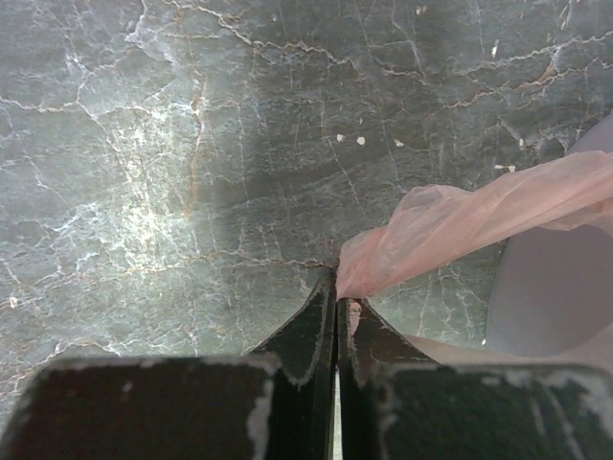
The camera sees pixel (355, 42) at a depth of 12.9 centimetres.
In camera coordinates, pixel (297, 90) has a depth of 13.1 centimetres.
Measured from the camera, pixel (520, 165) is 15.1 centimetres away.
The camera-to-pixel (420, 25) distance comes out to 13.0 centimetres.
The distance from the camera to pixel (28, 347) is 14.2 centimetres.
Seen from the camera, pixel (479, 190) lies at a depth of 14.9 centimetres.
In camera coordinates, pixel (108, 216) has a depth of 13.4 centimetres.
